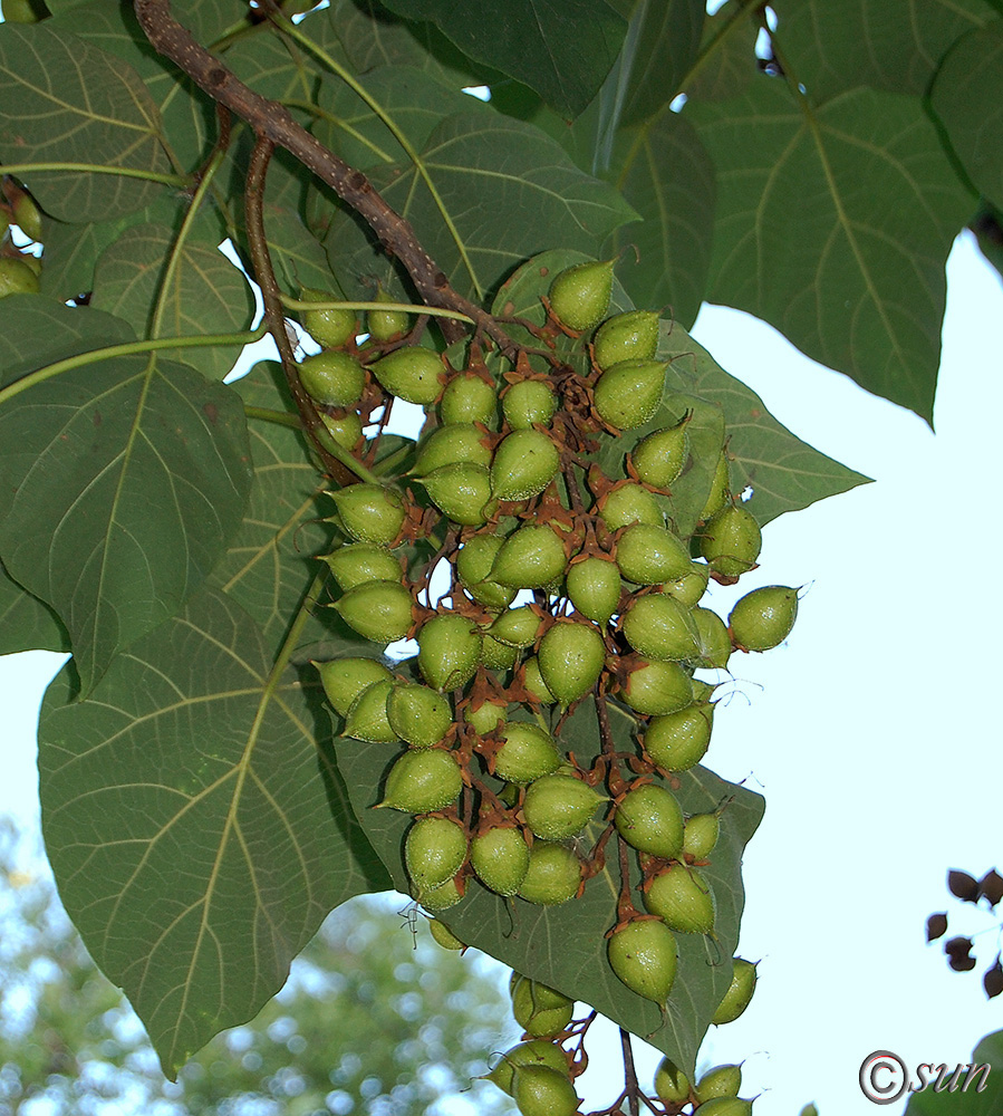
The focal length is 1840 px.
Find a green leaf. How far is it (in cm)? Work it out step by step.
Location: (196, 823)
Edges: (193, 598), (210, 1037)
Size in the image = √((210 - 193)² + (1037 - 598)²) = 439 px
Physical size ≈ 21.0 cm
Distance from the camera = focal length · physical size / size in the image = 1840 · 21.0 / 439 = 88.0 cm
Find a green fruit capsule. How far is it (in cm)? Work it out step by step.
Location: (645, 958)
Edges: (629, 922), (663, 1003)
Size in the image = √((663 - 629)² + (1003 - 922)²) = 88 px
Physical size ≈ 3.5 cm
Distance from the camera = focal length · physical size / size in the image = 1840 · 3.5 / 88 = 73.2 cm
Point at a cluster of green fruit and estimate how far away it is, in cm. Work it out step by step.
Location: (555, 636)
Edges: (474, 348), (709, 1112)
Size in the image = √((709 - 474)² + (1112 - 348)²) = 799 px
Physical size ≈ 31.3 cm
Distance from the camera = focal length · physical size / size in the image = 1840 · 31.3 / 799 = 72.1 cm
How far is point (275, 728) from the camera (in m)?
0.894
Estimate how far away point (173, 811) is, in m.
0.879
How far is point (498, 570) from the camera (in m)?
0.691
